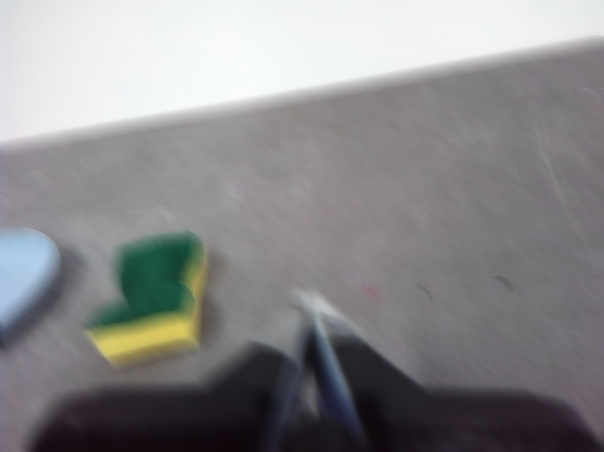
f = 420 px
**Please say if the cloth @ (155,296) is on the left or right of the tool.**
left

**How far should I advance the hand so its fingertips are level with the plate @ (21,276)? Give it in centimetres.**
24.6

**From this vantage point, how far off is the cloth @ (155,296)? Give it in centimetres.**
29.8

